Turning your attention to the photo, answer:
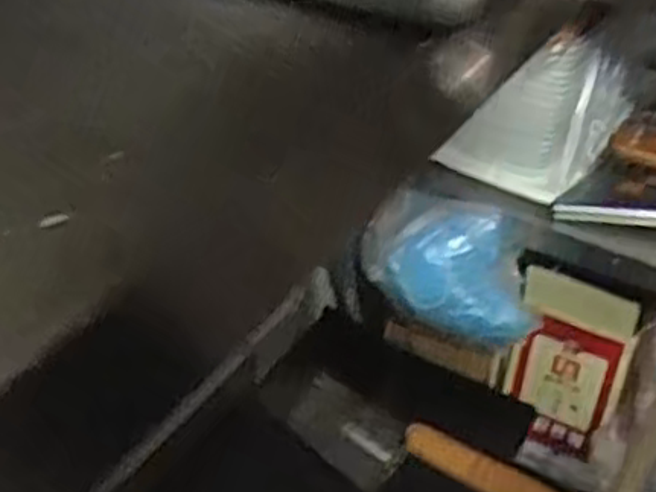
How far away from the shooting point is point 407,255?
1.024 m

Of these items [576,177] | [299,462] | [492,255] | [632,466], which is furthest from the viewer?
[576,177]

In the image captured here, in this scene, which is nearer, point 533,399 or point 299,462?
point 299,462

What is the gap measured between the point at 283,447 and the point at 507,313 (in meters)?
0.328

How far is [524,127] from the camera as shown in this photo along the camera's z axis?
116.3 centimetres

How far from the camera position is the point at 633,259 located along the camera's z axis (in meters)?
1.058

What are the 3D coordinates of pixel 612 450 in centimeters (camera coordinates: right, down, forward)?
(36.4, 26.1, 119.6)

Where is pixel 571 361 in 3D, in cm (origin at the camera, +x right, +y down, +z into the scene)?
(31.4, 14.9, 120.0)

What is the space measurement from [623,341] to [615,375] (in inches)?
2.12

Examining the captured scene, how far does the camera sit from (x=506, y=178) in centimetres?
112.8

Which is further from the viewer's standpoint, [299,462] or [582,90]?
[582,90]

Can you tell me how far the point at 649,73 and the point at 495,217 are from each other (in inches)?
12.77

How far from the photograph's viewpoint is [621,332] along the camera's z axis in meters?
1.126

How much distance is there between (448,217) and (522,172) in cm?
14.4

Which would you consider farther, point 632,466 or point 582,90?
point 582,90

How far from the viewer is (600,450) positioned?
121.1 cm

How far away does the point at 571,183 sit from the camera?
1172 millimetres

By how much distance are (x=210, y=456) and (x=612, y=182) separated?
24.39 inches

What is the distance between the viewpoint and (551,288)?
1.120 meters

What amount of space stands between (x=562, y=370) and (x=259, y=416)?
0.489 metres

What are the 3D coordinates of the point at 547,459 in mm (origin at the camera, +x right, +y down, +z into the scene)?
(298, 289, 1269)

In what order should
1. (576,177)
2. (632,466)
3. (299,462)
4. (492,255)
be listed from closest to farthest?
(632,466)
(299,462)
(492,255)
(576,177)

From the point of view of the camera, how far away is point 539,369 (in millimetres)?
1222
